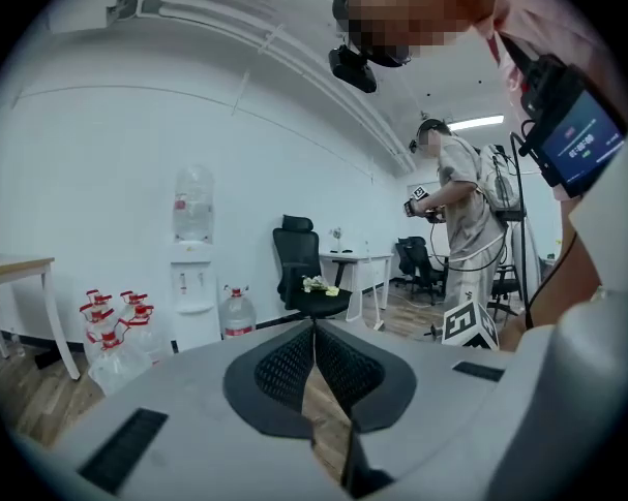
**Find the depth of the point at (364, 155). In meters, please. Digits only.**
2.552

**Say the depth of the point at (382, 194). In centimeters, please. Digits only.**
301.9

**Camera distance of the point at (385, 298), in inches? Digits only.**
76.7

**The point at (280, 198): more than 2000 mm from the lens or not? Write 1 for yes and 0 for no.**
0

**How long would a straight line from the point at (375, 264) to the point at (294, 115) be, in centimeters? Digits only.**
271.9

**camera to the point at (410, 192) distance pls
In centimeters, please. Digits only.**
337.0

